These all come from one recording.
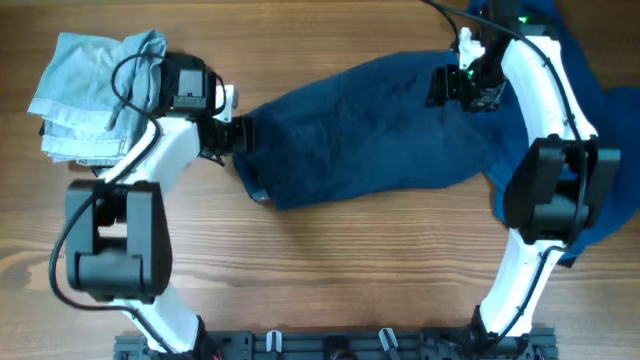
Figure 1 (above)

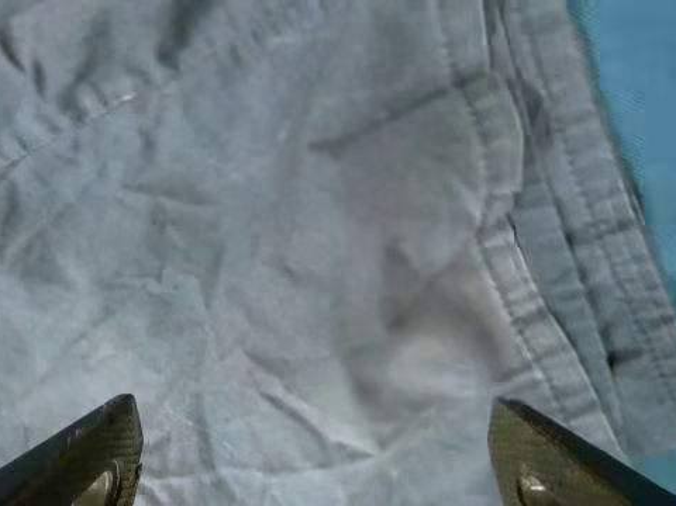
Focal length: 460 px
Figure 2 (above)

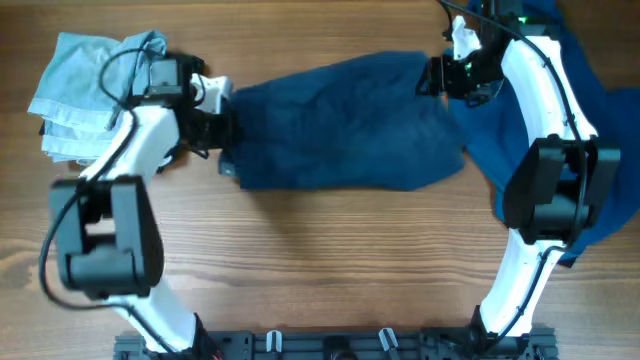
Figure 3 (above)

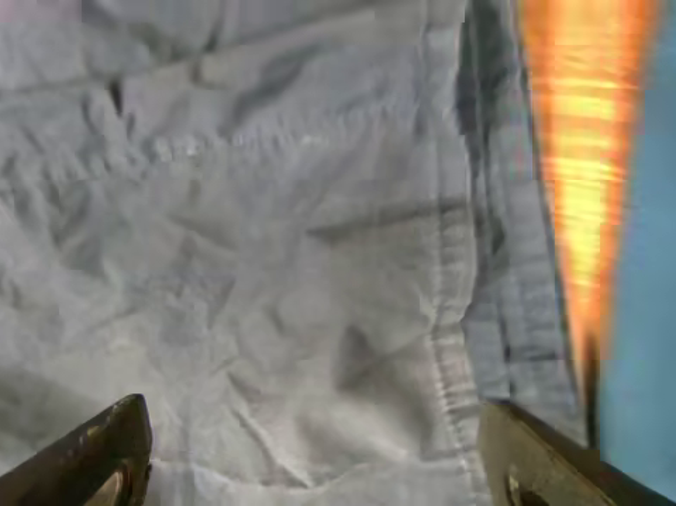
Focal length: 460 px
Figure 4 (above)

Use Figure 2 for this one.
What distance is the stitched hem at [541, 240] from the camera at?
Around 0.152 metres.

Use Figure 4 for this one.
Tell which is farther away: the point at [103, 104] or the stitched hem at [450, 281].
The point at [103, 104].

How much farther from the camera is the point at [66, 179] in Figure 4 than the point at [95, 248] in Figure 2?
0.037 metres.

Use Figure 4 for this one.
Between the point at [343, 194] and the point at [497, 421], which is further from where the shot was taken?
The point at [343, 194].

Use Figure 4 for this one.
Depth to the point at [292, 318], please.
Around 0.207 metres.

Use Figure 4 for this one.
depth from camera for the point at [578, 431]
Around 0.172 metres.

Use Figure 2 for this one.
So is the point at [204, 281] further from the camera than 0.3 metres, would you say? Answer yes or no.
No.

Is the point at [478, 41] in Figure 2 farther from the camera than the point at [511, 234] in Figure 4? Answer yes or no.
No.

